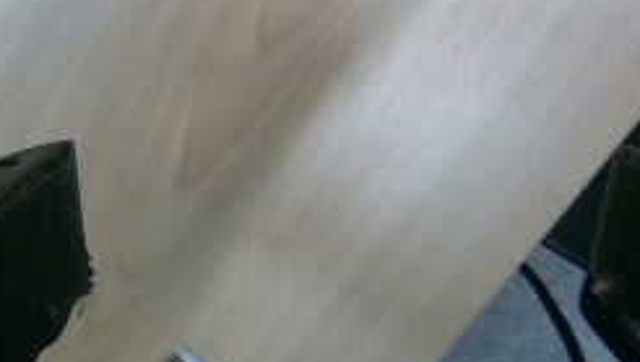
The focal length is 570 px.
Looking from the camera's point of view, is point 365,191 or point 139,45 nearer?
point 139,45

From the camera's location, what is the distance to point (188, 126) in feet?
0.625

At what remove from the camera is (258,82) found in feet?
0.616

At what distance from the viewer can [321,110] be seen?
0.192 meters

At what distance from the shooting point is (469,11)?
0.612ft

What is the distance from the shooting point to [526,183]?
207mm

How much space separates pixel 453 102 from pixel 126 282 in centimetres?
13.4

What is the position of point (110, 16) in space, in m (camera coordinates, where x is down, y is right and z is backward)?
(-0.054, -0.068, -0.177)

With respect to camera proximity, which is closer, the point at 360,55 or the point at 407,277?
the point at 360,55

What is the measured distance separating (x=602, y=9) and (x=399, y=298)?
4.82 inches

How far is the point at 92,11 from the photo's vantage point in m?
0.176

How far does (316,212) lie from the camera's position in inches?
8.00

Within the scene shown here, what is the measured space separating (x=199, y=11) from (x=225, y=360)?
130 mm

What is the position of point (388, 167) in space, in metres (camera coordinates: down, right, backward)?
(-0.005, 0.024, -0.201)

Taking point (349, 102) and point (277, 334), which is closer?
point (349, 102)

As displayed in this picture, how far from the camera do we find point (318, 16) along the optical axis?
7.19 inches

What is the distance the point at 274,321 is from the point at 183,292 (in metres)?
0.036

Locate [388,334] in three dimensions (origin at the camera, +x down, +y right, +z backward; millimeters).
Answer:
(58, 26, -220)

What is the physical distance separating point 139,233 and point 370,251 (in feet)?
0.276

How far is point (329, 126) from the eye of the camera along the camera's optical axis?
0.637ft

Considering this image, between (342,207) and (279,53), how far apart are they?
59 millimetres
